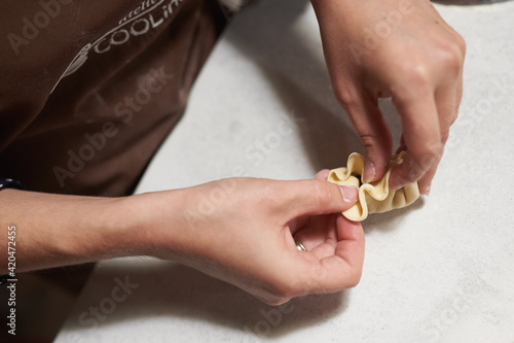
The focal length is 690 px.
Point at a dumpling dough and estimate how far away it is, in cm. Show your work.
Pixel: (373, 190)
Edges: (328, 175), (415, 200)
Apparent span = √((415 − 328)² + (200 − 175)²) = 91 px
Real span ≈ 6.0 cm
Depth = focal length × real span / apparent span = 690 × 6.0 / 91 = 45.5 cm
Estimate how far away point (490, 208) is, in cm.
45.9
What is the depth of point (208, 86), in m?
0.57
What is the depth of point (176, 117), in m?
0.56
